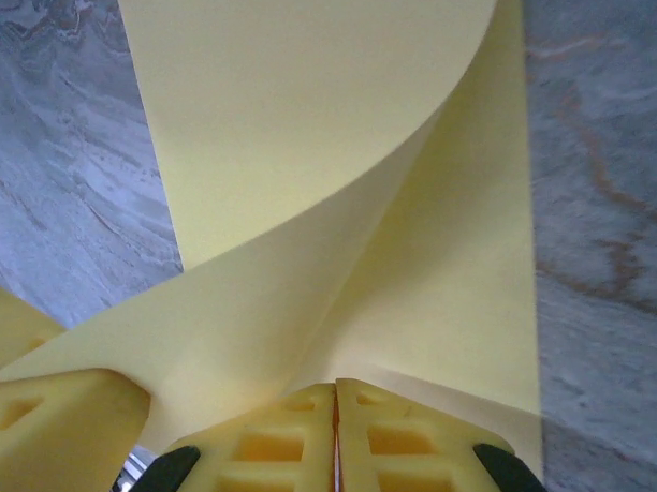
1. Which is nearer to the camera, would you say: the curled sheet seen at 309,146 or the spot at 396,421?
[a] the curled sheet seen at 309,146 [b] the spot at 396,421
b
2. Let me know the depth of the spot at 566,247.
[a] 6.8cm [b] 13.4cm
a
3. the depth at the spot at 123,194?
[a] 7.8cm [b] 33.6cm [c] 16.2cm [d] 69.6cm
c
4. How big is the depth gap between the spot at 125,202 and the spot at 473,69?
[a] 9.7cm [b] 23.2cm [c] 15.0cm
a
5. What depth would a depth sensor at the camera report for the spot at 499,140?
[a] 14.7cm [b] 1.5cm [c] 3.2cm [d] 6.8cm
d
6. Looking at this photo, what's the depth of the spot at 586,145?
[a] 12.7cm [b] 6.1cm
b
